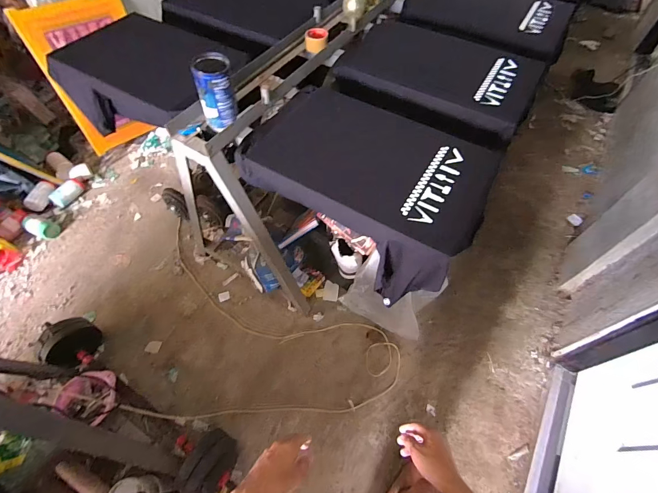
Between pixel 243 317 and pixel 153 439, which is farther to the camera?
pixel 243 317

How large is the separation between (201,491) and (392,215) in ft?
3.92

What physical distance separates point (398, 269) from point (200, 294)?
1.24 m

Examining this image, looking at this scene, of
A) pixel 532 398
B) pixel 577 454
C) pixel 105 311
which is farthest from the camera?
pixel 105 311

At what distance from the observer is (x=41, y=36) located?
1.84 m

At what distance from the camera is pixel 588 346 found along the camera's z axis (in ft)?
4.41

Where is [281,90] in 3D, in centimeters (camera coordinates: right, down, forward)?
(-16.1, -53.4, 114.2)

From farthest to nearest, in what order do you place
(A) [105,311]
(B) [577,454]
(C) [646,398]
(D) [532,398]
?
(A) [105,311] > (D) [532,398] > (B) [577,454] > (C) [646,398]

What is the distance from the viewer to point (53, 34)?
1.87 metres

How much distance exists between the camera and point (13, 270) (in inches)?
76.85

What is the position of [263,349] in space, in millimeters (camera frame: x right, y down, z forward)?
(-323, 509, 1650)

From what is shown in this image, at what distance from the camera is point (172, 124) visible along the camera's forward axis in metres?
1.01

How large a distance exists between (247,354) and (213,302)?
0.34 m

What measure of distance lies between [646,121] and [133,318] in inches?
123.59

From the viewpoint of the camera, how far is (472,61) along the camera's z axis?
121.5 cm

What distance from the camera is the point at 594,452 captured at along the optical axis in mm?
1178

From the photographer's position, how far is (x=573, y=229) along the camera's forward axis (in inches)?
81.03

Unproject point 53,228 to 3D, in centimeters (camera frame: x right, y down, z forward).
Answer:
(-167.9, -11.0, 204.2)

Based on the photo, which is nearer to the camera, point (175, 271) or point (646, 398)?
point (646, 398)

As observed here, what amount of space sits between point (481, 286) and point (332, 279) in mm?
886

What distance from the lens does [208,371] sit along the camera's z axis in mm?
1639

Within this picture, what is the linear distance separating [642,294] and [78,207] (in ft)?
9.60

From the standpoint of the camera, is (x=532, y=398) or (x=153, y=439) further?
(x=532, y=398)
